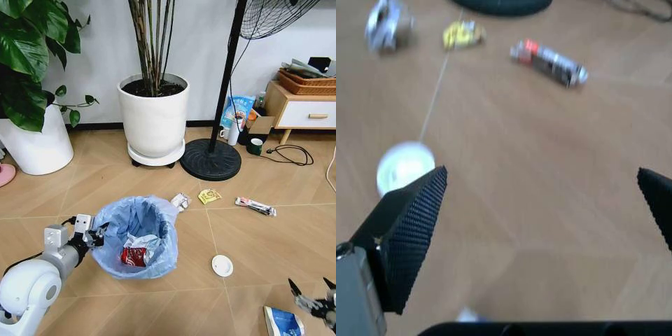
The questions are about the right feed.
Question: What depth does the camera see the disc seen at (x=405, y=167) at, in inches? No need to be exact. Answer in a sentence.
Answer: The disc seen at (x=405, y=167) is at a depth of 17 inches.

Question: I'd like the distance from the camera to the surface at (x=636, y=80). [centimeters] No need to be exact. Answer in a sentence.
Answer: From where the picture was taken, the surface at (x=636, y=80) is about 61 centimeters away.

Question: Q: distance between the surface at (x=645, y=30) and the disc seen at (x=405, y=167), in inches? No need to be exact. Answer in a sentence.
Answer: From the surface at (x=645, y=30) to the disc seen at (x=405, y=167) it is 32 inches.

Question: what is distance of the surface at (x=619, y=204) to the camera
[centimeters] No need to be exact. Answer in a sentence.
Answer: The estimated depth of the surface at (x=619, y=204) from the camera is 42 centimeters.

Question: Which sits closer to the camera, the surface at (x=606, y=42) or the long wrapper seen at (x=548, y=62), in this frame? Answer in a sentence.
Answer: In this photo, of the surface at (x=606, y=42) and the long wrapper seen at (x=548, y=62), the one closer to the camera is the long wrapper seen at (x=548, y=62).

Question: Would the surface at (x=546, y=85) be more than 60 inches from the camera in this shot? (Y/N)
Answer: N

